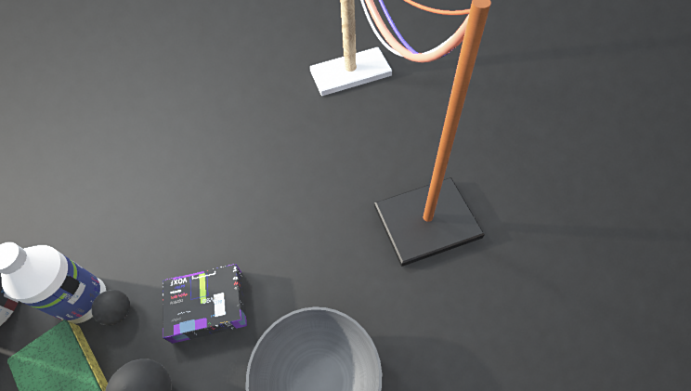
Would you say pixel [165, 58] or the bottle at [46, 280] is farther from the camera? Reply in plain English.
Comparing how far pixel [165, 58] and the bottle at [46, 280] are from the camera, the farther is pixel [165, 58].
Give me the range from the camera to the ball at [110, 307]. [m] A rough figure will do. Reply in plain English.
The range from the camera to the ball at [110, 307] is 0.52 metres.
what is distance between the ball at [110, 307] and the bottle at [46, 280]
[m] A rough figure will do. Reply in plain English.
distance from the ball at [110, 307] to the bottle at [46, 280] is roughly 0.08 metres
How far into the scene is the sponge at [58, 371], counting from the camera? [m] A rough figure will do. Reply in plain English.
From where the picture was taken, the sponge at [58, 371] is about 0.49 metres away.
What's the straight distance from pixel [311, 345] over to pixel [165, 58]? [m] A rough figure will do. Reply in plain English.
The straight-line distance between pixel [311, 345] and pixel [165, 58] is 0.59 metres.
